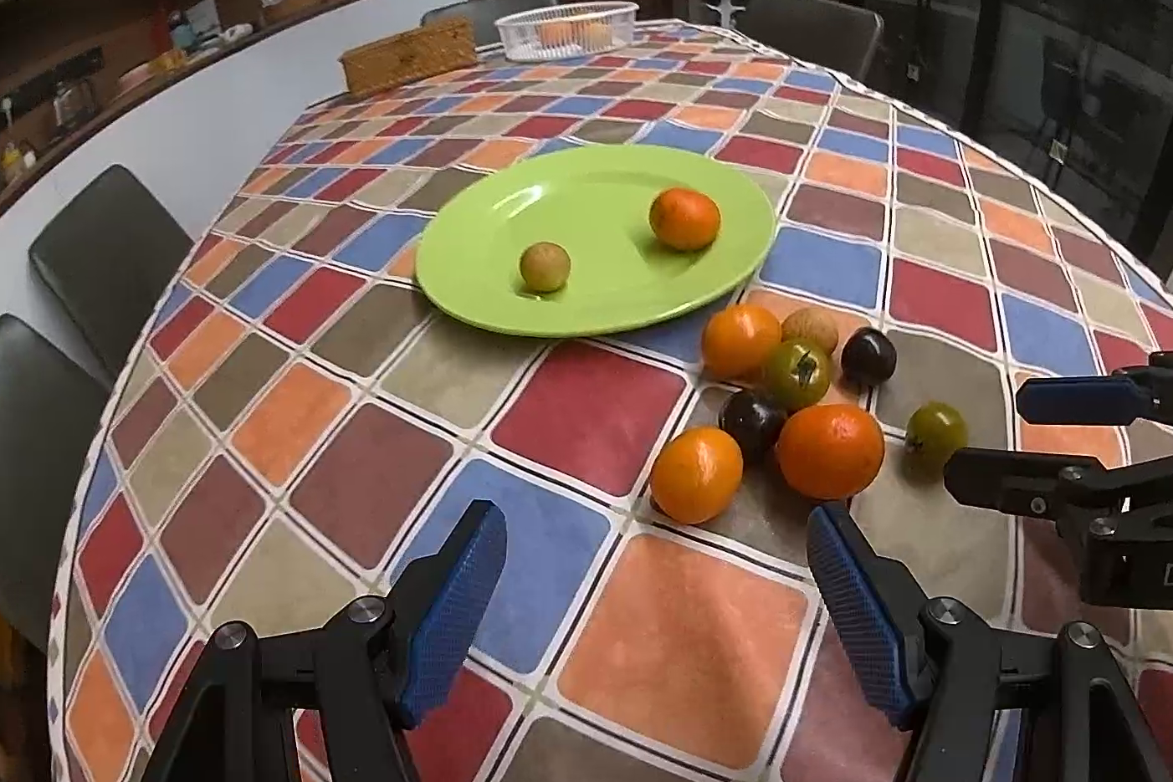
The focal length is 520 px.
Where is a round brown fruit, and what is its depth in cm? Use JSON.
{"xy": [543, 265], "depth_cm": 25.9}
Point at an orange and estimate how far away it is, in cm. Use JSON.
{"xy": [831, 447], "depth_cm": 16.6}
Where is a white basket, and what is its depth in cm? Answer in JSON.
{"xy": [566, 31], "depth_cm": 68.4}
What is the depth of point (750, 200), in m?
0.312
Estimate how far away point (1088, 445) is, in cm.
19.2
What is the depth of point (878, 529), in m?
0.177
